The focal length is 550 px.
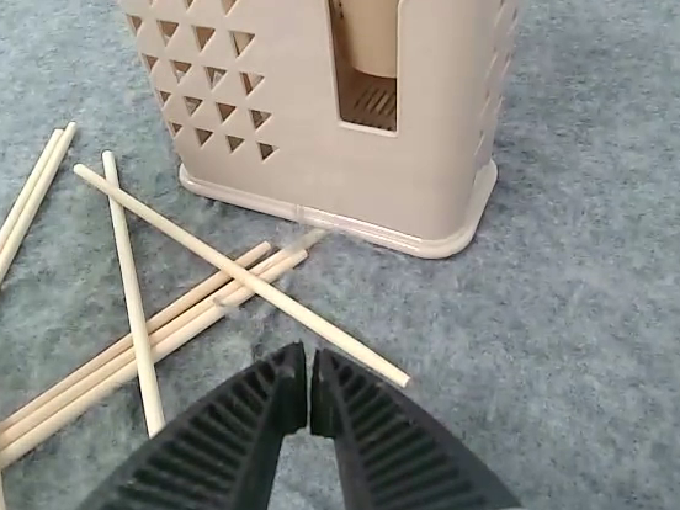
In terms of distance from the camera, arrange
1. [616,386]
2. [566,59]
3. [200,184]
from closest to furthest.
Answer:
[616,386]
[200,184]
[566,59]

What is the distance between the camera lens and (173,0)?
194 mm

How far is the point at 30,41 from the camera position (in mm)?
365

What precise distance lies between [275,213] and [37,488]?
13.8cm

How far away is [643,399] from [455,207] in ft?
0.308

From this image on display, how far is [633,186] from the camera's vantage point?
247 millimetres

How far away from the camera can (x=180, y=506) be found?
8.2 centimetres

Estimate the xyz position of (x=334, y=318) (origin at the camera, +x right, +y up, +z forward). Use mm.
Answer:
(-2, -25, 220)

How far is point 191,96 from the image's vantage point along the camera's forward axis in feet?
0.742

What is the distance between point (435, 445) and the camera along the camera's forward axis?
95 millimetres

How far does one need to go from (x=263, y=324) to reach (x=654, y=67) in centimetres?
25.0

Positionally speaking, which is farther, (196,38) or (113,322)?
(113,322)

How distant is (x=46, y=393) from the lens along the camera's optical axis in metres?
0.208

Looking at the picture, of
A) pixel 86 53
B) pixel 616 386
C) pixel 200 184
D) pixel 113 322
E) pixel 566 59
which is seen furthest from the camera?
pixel 86 53

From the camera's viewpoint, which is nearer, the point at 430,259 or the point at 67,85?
the point at 430,259

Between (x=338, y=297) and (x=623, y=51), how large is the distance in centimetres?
22.3

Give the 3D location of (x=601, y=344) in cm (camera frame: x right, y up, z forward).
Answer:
(9.6, -3.3, 20.3)

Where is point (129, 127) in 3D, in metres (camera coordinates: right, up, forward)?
(-0.114, 0.069, 0.304)

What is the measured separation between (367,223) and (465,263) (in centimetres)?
4.4

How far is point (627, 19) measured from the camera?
1.076 ft

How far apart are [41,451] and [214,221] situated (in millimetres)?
114

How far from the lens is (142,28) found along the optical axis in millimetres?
211
